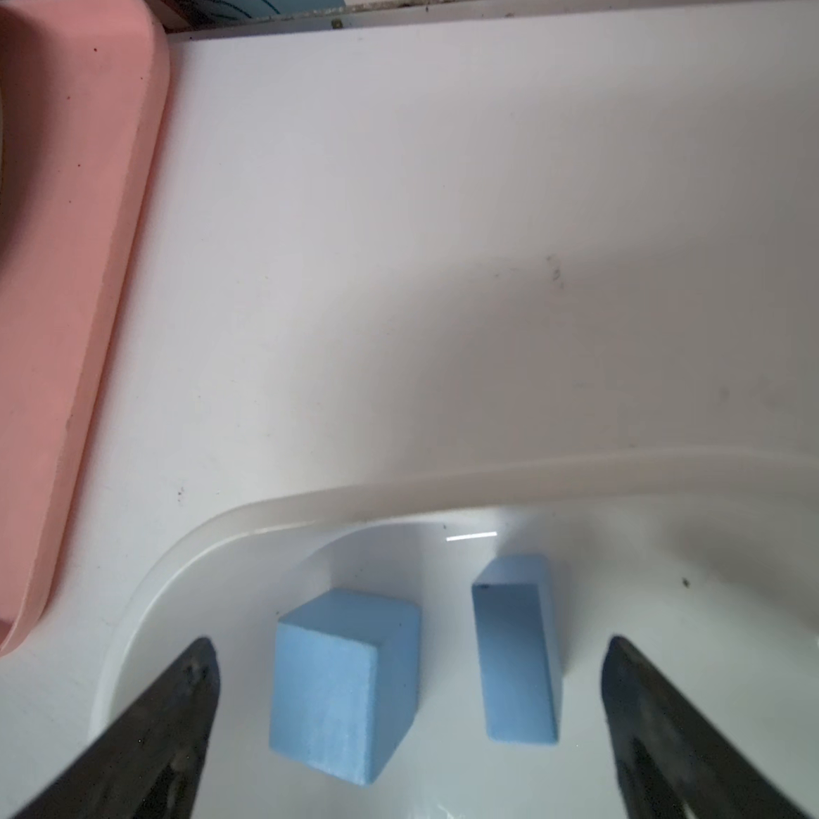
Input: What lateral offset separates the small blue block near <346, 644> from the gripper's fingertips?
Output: left 1.6 centimetres
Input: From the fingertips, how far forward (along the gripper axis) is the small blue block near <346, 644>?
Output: 1.5 centimetres
